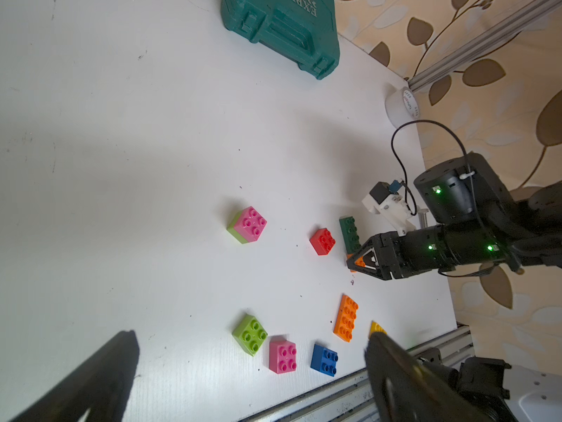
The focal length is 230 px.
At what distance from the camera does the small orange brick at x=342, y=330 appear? 38.2 cm.
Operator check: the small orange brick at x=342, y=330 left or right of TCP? Right.
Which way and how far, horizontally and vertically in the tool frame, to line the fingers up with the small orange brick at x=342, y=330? 15.1 cm right; 24.8 cm down.
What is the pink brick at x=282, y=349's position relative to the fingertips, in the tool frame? 4.2 cm right; 20.6 cm down; 13.7 cm forward.
